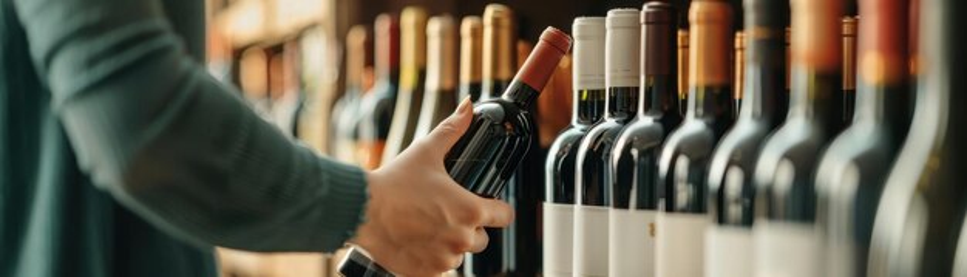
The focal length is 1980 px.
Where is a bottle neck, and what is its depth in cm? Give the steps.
Position in the image: (765, 76)
Edge pixels: (762, 118), (768, 28)
Size in pixels = √((768 − 762)² + (118 − 28)²) = 90 px
True size ≈ 8.0 cm
Distance from the camera = focal length × true size ÷ size in pixels = 1980 × 8.0 ÷ 90 = 176.0 cm
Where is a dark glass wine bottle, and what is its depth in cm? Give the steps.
Position in the image: (408, 81)
Edge pixels: (394, 157), (417, 6)
Size in pixels = √((417 − 394)² + (157 − 6)²) = 153 px
True size ≈ 20.4 cm
Distance from the camera = focal length × true size ÷ size in pixels = 1980 × 20.4 ÷ 153 = 264.0 cm
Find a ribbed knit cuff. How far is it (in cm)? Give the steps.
Position in the image: (343, 201)
Edge pixels: (337, 248), (346, 164)
Size in pixels = √((346 − 337)² + (248 − 164)²) = 84 px
True size ≈ 7.4 cm
Distance from the camera = focal length × true size ÷ size in pixels = 1980 × 7.4 ÷ 84 = 174.4 cm
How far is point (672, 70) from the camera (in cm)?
197.2
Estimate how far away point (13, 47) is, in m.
1.799
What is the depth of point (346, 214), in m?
1.741
